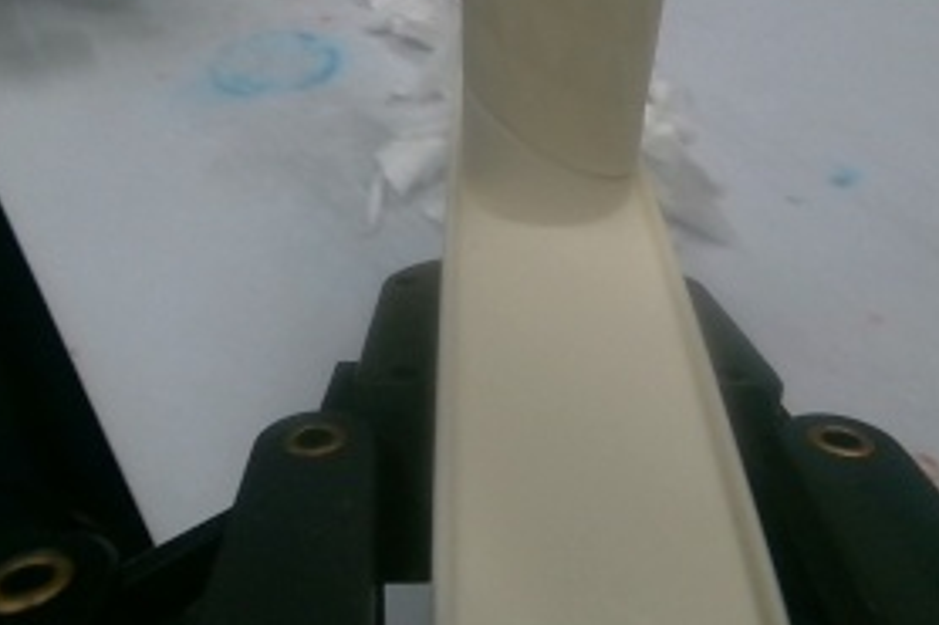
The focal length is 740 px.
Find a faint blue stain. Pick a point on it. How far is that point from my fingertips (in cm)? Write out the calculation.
Where the fingertips would meet: at (535, 360), depth: about 11.2 cm
Faint blue stain: at (271, 62), depth: about 28.2 cm
Ahead = object depth - fingertip depth = 28.2 - 11.2 = 17.0 cm
Right of the fingertips: about -8.8 cm
Down from the fingertips: about -10.2 cm
Distance = sqrt(ahead^2 + right^2 + down^2) = sqrt(17.0^2 + (-8.8)^2 + (-10.2)^2) = 21.7 cm
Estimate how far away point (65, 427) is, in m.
0.235
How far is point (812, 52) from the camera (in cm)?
28.9
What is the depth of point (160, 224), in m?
0.226
